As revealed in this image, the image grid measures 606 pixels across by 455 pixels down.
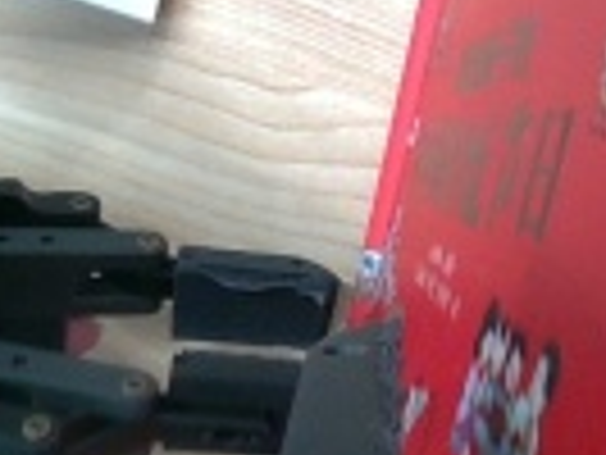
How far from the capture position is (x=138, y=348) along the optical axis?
0.989 feet

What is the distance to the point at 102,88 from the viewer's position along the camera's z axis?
31.6cm

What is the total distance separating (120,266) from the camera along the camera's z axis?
0.801 feet

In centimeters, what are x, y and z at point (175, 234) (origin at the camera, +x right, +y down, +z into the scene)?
(-3.6, 0.3, 29.7)

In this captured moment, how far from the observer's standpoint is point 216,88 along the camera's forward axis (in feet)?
0.951

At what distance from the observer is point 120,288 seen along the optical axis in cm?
24.9

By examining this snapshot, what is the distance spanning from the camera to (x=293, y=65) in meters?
0.275

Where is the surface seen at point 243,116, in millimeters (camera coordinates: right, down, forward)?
(-15, -30, 284)

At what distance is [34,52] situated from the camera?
0.335 m

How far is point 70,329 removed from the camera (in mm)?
261

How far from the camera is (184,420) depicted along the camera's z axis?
0.680 ft

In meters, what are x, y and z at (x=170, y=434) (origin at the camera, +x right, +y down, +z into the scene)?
(-0.027, 0.044, 0.209)
